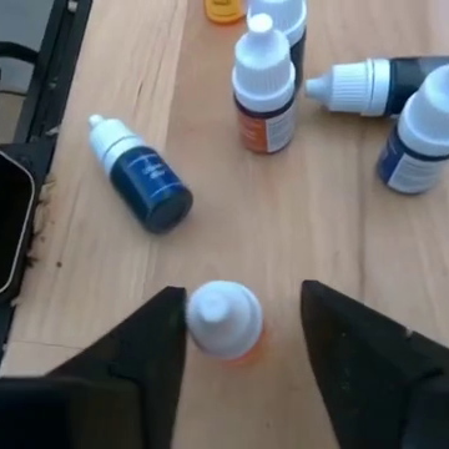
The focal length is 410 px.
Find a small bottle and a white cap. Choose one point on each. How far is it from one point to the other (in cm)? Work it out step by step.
Small bottle: pixel (156, 195), depth: about 12.1 cm
White cap: pixel (222, 311), depth: about 8.8 cm
Gap in the image plane: about 3.3 cm
Depth gap = 12.1 - 8.8 = 3.3 cm
Straight-line distance = sqrt(gap in the image plane^2 + depth gap^2) = sqrt(3.3^2 + 3.3^2) = 4.7 cm
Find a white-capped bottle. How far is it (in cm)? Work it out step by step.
Location: (263, 72)
Edge pixels: (232, 83), (293, 83)
Span in pixels = 293 - 232 = 61 px
True span: about 1.7 cm
Distance = focal length * true span / span in pixels = 410 * 1.7 / 61 = 11.4 cm
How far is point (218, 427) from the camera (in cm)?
11.2
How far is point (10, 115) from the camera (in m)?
0.16
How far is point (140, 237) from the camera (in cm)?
13.6
